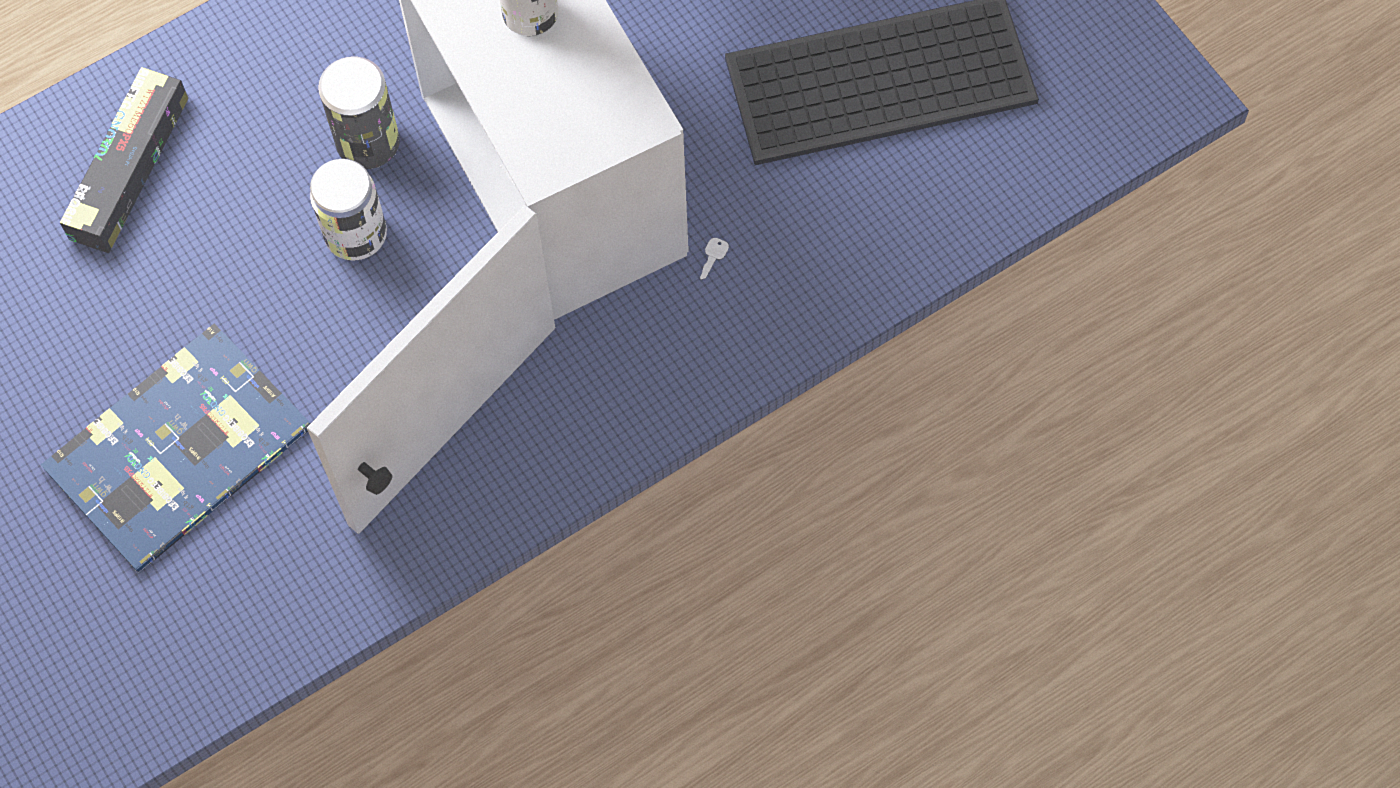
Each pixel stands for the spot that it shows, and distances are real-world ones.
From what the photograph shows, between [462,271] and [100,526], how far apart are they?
1.529ft

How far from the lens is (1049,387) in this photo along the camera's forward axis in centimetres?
320.1

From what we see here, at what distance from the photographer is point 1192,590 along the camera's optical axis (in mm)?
3092

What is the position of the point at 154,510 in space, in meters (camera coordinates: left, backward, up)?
(0.526, -2.417, -0.112)

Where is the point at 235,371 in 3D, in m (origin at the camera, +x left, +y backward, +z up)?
(0.458, -2.473, 0.022)

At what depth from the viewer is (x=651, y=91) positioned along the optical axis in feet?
7.584

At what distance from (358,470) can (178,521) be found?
222 mm

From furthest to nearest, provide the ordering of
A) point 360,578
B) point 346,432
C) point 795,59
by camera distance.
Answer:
point 795,59, point 360,578, point 346,432

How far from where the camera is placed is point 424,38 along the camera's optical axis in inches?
98.38

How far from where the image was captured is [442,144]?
2.581 m

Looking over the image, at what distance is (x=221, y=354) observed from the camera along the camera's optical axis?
8.136 ft

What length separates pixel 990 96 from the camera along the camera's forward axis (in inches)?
101.34

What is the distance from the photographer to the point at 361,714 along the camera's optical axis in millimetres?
3047

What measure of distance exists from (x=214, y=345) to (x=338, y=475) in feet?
0.935

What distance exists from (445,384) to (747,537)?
855 millimetres

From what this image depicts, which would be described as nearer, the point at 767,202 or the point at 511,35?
the point at 511,35

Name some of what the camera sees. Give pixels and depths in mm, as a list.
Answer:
- book (176, 447): 2442 mm
- jar (348, 209): 2433 mm

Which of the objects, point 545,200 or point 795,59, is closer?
point 545,200
